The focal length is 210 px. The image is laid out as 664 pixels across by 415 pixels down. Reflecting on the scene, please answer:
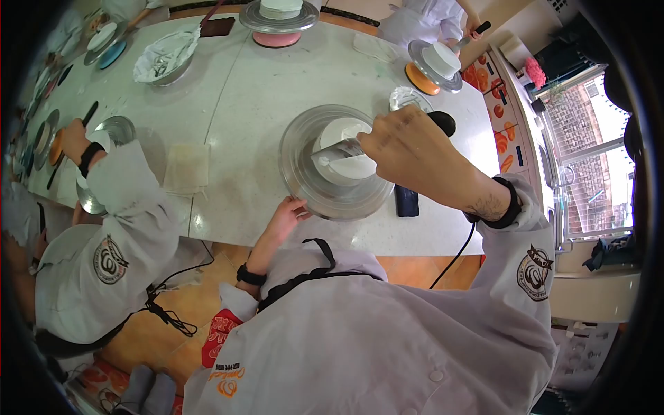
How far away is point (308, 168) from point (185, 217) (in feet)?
1.23

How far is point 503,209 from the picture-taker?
7.12 inches

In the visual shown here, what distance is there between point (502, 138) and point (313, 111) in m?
2.27

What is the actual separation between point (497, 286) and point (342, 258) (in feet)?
1.06

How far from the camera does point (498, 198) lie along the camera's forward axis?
17.2 centimetres

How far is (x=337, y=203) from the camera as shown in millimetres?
503

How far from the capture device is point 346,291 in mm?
278

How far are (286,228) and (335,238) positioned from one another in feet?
0.66

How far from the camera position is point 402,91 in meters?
0.67

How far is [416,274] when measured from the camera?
4.967 ft

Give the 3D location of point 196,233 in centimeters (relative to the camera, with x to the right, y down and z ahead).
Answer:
(-36.2, 8.5, 51.2)

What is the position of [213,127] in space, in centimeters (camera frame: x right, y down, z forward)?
(-35.2, -23.7, 57.0)

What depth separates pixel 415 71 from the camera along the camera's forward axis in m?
0.79

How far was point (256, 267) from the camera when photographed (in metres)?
0.38

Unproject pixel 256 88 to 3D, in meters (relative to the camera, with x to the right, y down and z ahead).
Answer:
(-0.239, -0.392, 0.624)

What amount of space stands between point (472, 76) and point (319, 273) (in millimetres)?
3066

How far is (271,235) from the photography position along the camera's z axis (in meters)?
0.41

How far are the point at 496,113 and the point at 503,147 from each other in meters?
0.44
